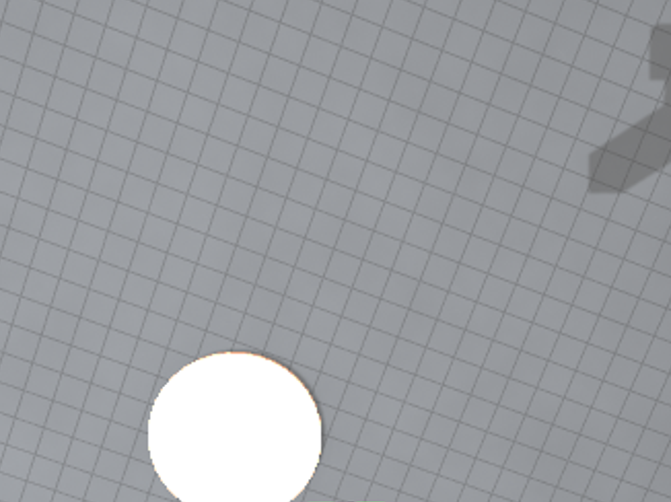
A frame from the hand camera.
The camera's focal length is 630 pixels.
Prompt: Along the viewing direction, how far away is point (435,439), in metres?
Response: 0.366 m

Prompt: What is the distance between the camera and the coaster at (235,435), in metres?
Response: 0.362 m

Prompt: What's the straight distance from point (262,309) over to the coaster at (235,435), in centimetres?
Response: 7.5 cm

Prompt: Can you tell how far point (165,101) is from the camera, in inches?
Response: 13.8 in

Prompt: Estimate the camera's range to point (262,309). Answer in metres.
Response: 0.360 m

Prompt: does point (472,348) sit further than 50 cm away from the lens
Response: Nope

